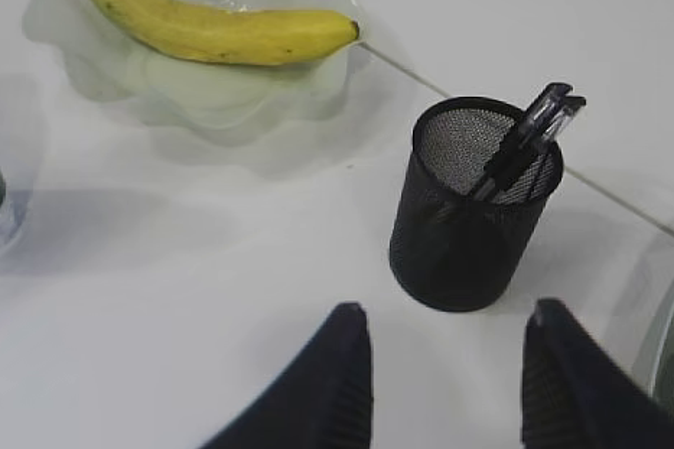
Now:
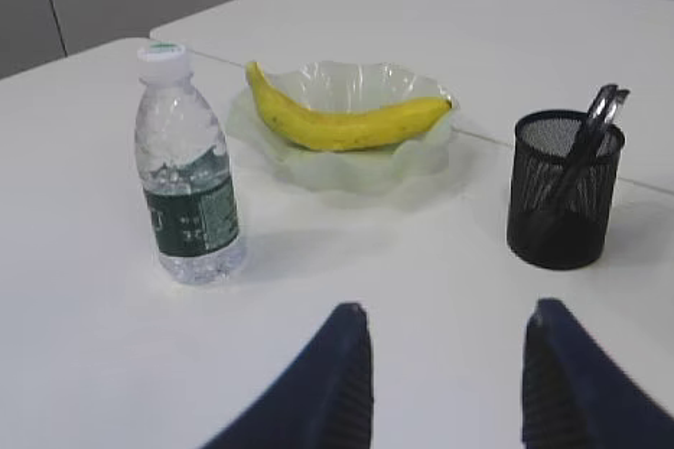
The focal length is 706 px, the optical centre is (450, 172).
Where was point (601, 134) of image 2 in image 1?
[533, 153]
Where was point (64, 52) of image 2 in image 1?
out of view
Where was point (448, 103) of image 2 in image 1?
[354, 25]
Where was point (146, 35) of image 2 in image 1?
out of view
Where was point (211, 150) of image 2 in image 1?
out of view
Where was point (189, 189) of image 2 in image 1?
out of view
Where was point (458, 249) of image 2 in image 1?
[320, 254]
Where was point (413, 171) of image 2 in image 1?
[292, 114]
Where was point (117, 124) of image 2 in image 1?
out of view
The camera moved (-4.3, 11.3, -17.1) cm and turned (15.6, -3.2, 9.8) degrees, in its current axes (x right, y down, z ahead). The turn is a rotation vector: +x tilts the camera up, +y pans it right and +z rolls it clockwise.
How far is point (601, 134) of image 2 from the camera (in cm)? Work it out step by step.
In image 1: (533, 153)
Lens distortion: small
With the camera's turn undone = (533, 153) rotated by (-15.6, 3.2, -9.8) degrees = (588, 330)
Shift in y = 330 - 134 = 196 px
Pixels from centre = 330 - 172 = 158 px
Depth = (focal length · move down - pixels from centre · move ahead) / shift = (706 · 11.3 - 158 · (-17.1)) / 196 = (7977.8 - (-2701.8)) / 196 = 10679.6 / 196 = 54.5 cm
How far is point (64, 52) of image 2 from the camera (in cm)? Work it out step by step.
In image 1: out of view, so can't triangulate
Estimated depth ≈ 145.8 cm
